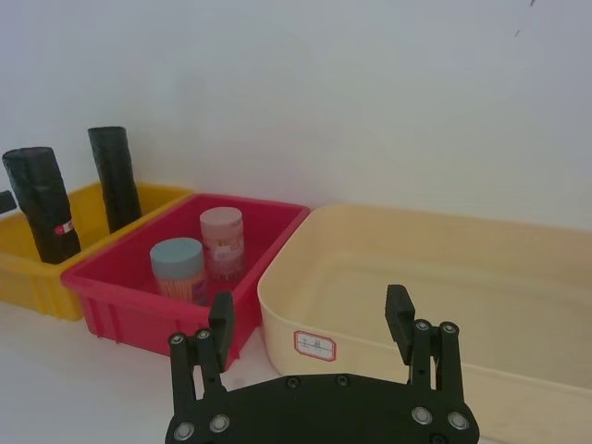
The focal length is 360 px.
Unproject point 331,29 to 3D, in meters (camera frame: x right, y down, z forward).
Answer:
(0.038, -0.213, 0.400)

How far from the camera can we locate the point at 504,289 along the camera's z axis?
408 millimetres

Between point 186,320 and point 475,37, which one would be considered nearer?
point 186,320

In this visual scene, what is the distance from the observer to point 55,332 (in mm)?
359

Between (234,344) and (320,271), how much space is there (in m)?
0.163

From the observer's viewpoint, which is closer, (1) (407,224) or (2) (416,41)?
(2) (416,41)

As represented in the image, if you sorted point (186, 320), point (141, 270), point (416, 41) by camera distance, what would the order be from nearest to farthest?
point (186, 320), point (416, 41), point (141, 270)

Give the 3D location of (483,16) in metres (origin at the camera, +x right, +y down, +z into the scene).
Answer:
(0.180, -0.200, 0.349)

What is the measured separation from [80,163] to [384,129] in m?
0.496

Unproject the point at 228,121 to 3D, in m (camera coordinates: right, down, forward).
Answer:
(-0.093, -0.134, 0.485)

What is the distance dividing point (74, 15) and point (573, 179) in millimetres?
652

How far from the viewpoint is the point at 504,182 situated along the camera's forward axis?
405mm

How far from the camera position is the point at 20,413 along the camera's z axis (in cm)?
28.5

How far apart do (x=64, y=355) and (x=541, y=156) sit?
0.515 metres

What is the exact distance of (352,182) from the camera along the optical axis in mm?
464

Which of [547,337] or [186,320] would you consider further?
[547,337]

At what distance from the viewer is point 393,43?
38.5cm

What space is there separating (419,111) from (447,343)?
0.326 meters

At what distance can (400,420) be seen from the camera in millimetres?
101

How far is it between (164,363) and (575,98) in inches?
18.24

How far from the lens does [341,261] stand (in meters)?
0.474

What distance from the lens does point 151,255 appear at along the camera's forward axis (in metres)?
0.336

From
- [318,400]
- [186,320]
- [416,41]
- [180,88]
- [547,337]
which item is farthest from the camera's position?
[180,88]
